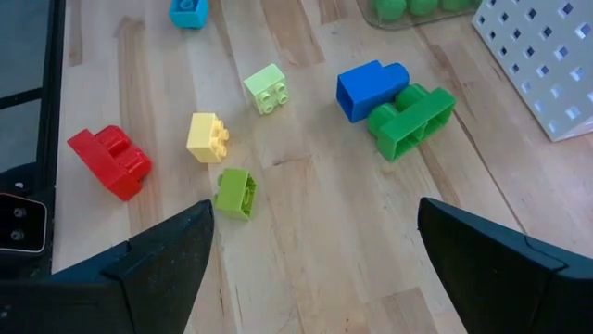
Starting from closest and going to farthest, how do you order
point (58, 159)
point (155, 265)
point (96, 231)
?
1. point (155, 265)
2. point (96, 231)
3. point (58, 159)

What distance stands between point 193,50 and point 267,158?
155 millimetres

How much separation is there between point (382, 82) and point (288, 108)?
0.09 meters

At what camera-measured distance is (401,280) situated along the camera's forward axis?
0.22 meters

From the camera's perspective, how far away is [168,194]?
260 millimetres

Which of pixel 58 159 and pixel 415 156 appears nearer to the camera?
pixel 415 156

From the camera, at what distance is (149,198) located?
0.853 ft

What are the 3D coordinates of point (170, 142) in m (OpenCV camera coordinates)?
(-0.117, -0.021, 0.280)

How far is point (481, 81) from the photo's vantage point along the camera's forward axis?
0.902ft

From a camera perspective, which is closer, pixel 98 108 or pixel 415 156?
pixel 415 156

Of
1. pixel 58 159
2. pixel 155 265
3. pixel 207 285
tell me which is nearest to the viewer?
pixel 155 265

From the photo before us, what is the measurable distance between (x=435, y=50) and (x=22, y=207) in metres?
0.38

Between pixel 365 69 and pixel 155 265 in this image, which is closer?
pixel 155 265

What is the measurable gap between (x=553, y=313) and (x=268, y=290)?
0.19m

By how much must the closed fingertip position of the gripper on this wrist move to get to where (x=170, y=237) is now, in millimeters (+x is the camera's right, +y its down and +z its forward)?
(-42, 0, -33)

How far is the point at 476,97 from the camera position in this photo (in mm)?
269

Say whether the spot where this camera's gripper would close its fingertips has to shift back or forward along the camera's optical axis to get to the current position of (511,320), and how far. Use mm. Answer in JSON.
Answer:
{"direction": "back", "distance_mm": 41}

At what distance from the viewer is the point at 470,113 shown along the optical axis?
0.26 meters

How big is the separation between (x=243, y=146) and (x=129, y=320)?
0.22 meters

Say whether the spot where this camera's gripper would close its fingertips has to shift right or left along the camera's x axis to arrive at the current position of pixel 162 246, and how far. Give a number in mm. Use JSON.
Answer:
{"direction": "left", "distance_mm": 42}

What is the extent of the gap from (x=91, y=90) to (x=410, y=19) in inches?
13.42

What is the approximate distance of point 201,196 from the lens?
25.6 centimetres

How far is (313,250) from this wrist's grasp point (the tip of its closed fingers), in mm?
131

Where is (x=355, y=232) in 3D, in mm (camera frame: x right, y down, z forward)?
(46, 52, 233)

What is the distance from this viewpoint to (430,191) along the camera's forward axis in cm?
24.0

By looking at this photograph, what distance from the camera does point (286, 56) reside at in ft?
1.01

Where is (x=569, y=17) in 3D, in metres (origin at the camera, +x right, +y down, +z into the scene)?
(0.187, -0.101, 0.205)
